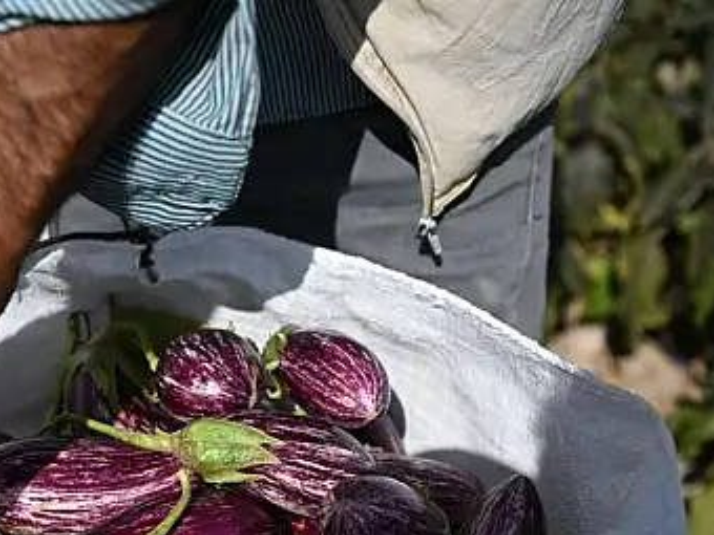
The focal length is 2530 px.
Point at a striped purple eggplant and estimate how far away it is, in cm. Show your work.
Position in the image: (259, 456)
Endpoints: (91, 426), (368, 464)
Apparent size = √((368 − 91)² + (464 − 426)²) = 280 px
True size ≈ 11.6 cm
Depth = focal length × true size ÷ apparent size = 2530 × 11.6 ÷ 280 = 104.8 cm
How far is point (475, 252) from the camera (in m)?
1.275
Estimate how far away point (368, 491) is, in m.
1.013
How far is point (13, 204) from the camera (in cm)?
88.1
